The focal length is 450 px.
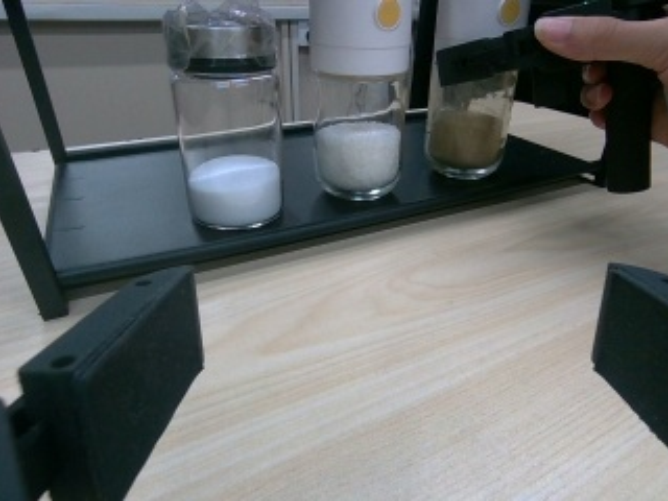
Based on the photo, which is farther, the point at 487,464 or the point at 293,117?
the point at 293,117

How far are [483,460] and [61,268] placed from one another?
21.3 centimetres

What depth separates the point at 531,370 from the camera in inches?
7.07

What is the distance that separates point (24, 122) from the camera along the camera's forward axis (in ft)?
4.568

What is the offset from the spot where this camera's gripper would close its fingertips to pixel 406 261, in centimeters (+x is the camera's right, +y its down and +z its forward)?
(2.5, -0.1, 14.3)

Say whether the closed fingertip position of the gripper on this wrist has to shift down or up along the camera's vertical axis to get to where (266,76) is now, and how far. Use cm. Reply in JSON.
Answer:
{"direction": "up", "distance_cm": 9.8}

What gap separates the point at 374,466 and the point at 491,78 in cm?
25.3

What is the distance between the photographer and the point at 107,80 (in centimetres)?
143.5

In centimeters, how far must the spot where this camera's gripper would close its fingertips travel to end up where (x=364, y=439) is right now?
7.0

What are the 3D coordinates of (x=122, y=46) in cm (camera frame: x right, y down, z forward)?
(-64.2, -61.9, 141.0)

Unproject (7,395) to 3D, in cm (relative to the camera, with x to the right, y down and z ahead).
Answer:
(-12.0, 5.3, 17.3)

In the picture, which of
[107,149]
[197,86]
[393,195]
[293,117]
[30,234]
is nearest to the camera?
[30,234]

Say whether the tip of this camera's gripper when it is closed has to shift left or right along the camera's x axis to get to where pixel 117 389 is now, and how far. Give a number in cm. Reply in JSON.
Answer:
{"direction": "left", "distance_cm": 4.8}

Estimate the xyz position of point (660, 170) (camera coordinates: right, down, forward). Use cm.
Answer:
(29.9, -7.4, 39.4)

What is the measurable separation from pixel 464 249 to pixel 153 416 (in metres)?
0.218

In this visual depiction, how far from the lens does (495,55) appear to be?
0.841 ft

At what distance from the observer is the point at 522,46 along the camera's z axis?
0.242m

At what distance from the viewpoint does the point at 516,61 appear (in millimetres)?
245

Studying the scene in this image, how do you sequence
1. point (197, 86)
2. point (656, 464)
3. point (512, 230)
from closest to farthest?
1. point (656, 464)
2. point (197, 86)
3. point (512, 230)

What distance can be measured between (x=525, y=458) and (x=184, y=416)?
0.117 meters

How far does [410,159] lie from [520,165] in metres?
0.091

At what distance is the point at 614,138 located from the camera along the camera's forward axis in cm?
26.2

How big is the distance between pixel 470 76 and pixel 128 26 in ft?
4.710

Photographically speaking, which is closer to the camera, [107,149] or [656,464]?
[656,464]

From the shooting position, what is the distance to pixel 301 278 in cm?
24.1

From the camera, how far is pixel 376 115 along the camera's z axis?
0.880 feet

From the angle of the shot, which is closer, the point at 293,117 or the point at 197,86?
the point at 197,86
